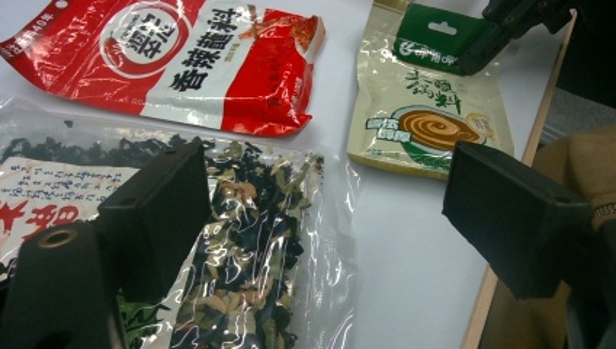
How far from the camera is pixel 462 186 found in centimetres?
9.3

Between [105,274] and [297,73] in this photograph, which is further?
[297,73]

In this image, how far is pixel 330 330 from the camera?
16.1cm

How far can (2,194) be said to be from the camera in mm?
166

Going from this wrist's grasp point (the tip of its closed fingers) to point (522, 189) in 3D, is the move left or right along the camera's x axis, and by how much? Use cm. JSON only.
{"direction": "right", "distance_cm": 4.6}

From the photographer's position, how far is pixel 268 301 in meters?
0.150

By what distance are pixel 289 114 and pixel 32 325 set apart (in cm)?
19.0

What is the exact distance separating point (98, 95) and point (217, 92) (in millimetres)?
87

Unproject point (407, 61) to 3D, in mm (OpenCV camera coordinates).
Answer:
(90, -103, 286)

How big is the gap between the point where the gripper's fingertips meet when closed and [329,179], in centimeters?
10.2

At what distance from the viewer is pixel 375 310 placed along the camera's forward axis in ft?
0.567

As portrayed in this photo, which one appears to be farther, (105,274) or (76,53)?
(76,53)

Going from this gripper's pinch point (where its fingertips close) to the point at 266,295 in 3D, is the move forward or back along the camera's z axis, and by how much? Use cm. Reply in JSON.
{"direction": "forward", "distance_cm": 4.3}

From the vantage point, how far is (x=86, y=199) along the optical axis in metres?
0.166

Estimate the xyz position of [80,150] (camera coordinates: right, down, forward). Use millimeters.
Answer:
(-136, -15, 187)

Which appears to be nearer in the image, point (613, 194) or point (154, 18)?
point (613, 194)

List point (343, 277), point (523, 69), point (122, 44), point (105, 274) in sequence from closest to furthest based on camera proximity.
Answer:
point (105, 274), point (343, 277), point (122, 44), point (523, 69)

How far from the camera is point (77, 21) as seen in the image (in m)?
0.245

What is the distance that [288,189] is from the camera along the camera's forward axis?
0.190m

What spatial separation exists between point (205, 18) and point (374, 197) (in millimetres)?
218

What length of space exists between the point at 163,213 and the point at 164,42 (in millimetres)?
238

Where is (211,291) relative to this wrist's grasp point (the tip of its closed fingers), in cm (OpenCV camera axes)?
(-4.9, 5.8, 3.7)

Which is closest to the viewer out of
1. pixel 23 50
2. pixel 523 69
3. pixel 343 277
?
pixel 343 277

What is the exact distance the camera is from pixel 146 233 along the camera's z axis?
6.9 cm

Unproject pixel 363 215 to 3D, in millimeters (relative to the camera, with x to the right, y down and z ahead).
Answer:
(36, 26, 203)

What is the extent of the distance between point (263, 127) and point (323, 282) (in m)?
0.114

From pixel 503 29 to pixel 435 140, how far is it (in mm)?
125
